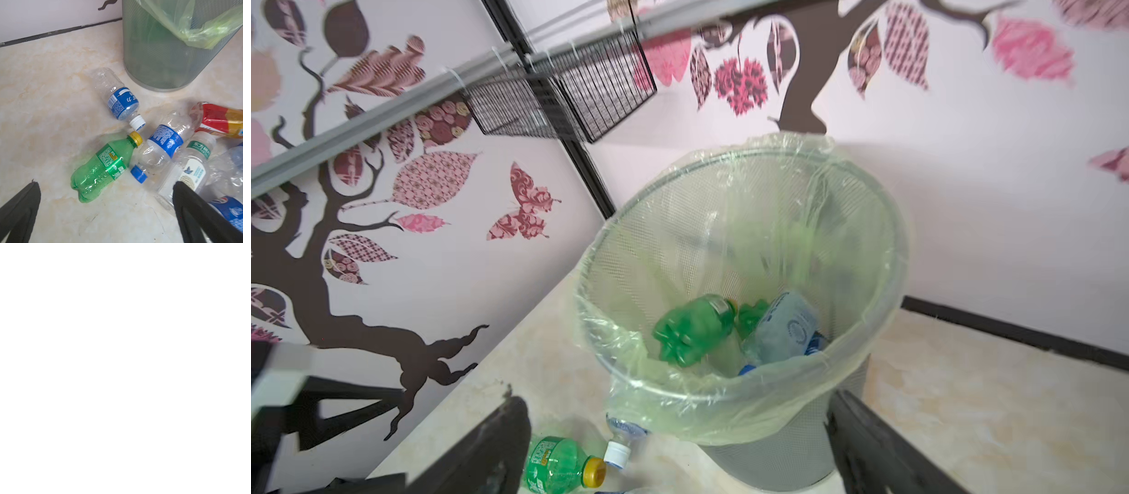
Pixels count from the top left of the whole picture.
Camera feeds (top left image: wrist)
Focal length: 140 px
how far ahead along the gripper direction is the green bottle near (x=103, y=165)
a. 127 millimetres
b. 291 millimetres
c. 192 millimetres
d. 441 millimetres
a
